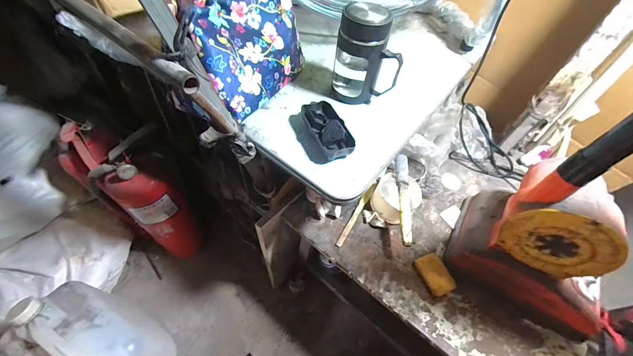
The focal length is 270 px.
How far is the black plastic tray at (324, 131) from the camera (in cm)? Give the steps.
Edges: (310, 103), (345, 157)
Real size: about 9.9 cm
Size in the image = sqrt((345 - 310)^2 + (157 - 103)^2) = 64 px
Distance = focal length * real size / size in the image = 270 * 9.9 / 64 = 41.8 cm
